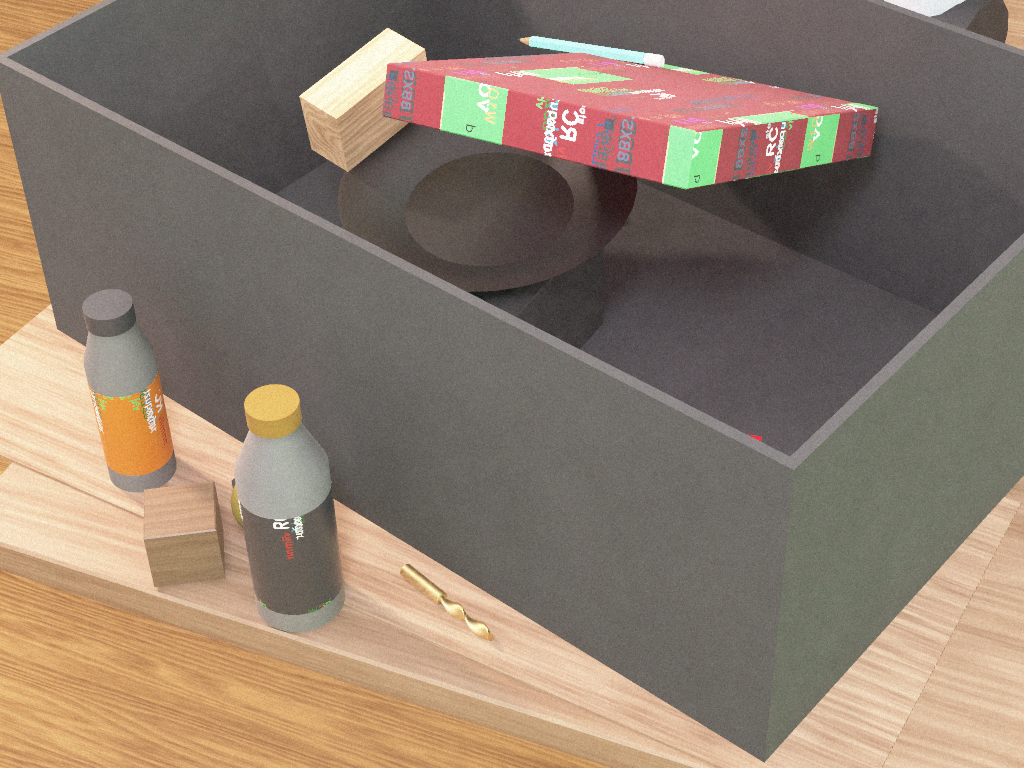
1. If you stretched a string from the plate at pixel <482, 208> straight to the box at pixel <631, 116>, how long would it be in meters? Digits only.
0.23
2. If you stretched a string from the spot at <411, 57> straight to the bottle at pixel <288, 514>, how long would it be in meters? Digits only.
0.36
3. If you stretched a string from the spot at <116, 639> straight to the block at pixel <184, 534>, how long would it be in meters? Digits only.
0.95
4. If you stretched a string from the spot at <376, 696> straight to the spot at <279, 94>, how long would it be in meters? Digits only.
0.77
